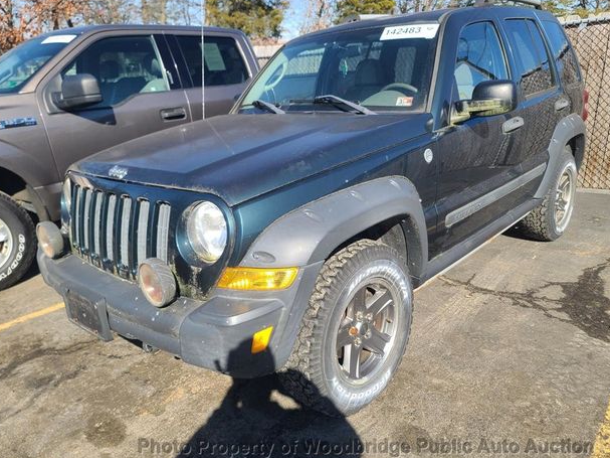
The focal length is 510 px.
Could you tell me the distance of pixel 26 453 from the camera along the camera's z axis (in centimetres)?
240

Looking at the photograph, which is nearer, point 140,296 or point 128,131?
point 140,296

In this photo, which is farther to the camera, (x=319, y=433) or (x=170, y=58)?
(x=170, y=58)

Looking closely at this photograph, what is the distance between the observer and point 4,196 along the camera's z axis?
399 cm

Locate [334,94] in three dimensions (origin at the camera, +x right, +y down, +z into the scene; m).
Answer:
(0.19, -0.88, 3.30)

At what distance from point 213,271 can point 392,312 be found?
3.50 ft

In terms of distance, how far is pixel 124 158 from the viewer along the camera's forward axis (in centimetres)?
269

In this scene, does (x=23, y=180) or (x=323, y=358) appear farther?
(x=23, y=180)

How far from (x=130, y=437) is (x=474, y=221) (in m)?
2.43

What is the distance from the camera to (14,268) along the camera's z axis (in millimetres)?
4083

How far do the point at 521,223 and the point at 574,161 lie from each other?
799 mm

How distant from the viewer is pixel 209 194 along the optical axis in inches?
83.5

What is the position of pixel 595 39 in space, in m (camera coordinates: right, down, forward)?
(3.70, -2.41, 6.41)

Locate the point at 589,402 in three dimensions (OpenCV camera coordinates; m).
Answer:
(1.44, 0.88, 2.56)

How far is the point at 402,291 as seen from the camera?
268cm

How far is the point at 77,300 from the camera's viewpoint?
8.30ft

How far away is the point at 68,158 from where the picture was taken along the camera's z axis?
13.8 ft

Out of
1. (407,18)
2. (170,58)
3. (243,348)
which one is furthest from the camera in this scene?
(170,58)

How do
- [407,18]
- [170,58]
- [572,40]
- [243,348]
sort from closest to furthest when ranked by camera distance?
1. [243,348]
2. [407,18]
3. [170,58]
4. [572,40]

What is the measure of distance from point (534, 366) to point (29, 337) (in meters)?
3.25

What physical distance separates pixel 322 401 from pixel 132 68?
378cm

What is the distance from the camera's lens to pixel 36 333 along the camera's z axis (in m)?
3.52

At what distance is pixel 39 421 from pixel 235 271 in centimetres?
144
